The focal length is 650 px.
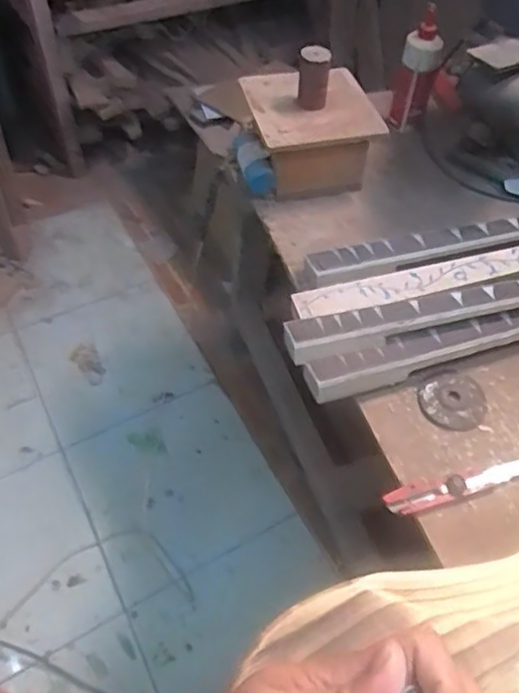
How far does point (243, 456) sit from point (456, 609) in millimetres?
1199

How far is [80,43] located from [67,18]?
0.264 feet

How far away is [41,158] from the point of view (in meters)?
2.183

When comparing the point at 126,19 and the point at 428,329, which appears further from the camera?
the point at 126,19

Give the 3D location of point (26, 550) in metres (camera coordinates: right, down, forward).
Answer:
(-0.482, 0.418, 1.462)

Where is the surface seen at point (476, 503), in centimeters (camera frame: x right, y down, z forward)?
(25.2, 18.0, 76.1)

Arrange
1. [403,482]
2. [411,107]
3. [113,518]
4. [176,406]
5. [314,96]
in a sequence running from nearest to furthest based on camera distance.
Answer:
1. [403,482]
2. [314,96]
3. [411,107]
4. [113,518]
5. [176,406]

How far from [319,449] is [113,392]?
530 mm

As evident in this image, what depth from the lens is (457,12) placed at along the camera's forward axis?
74.08 inches

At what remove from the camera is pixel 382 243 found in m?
0.966

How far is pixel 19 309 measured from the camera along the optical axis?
181.5 centimetres

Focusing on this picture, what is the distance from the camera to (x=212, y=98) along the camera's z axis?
176.9 cm

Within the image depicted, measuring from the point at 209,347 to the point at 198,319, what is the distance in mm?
93

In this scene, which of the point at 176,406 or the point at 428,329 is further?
the point at 176,406

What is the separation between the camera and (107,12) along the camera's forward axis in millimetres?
1786

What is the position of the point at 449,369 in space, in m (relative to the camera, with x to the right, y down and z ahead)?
(0.254, 0.030, 0.863)

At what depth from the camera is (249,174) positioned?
1.022m

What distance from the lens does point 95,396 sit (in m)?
1.674

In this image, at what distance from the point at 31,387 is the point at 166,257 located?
0.523 meters

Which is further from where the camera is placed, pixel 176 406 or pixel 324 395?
pixel 176 406

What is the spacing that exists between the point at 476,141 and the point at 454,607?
2.950 ft

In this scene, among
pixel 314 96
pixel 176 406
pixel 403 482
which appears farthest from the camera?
pixel 176 406

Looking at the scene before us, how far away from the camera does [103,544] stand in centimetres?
147.3
